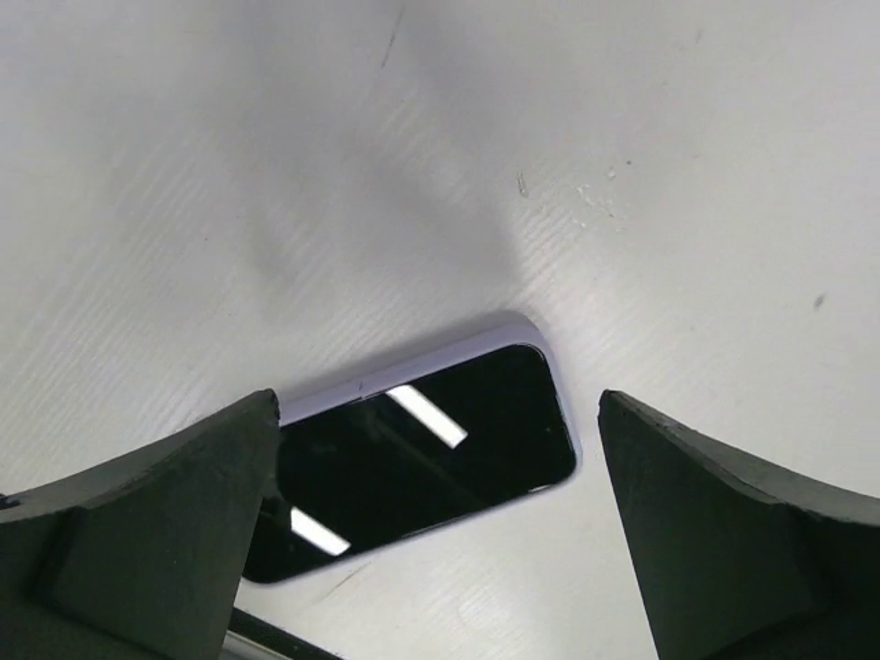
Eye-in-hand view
the phone near <432, 440> ahead of fingertips along the gripper's pointing direction:
1.8 cm
the phone near <432, 440> left-right offset from the gripper axis:
0.3 cm to the left
